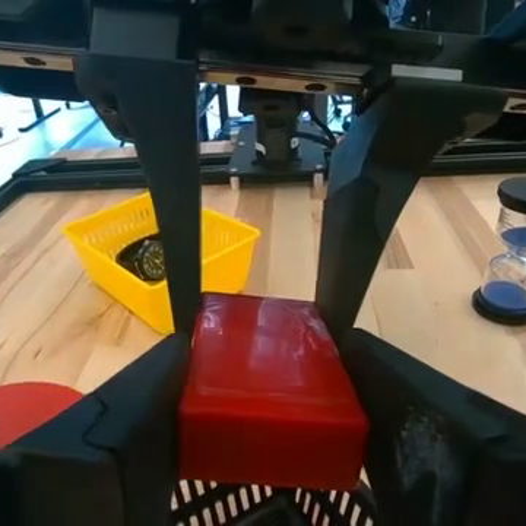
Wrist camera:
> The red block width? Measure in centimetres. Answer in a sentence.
For the red block, the width is 3.3 centimetres.
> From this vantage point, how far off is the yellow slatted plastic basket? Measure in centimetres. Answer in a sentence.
In this image, the depth of the yellow slatted plastic basket is roughly 45.7 centimetres.
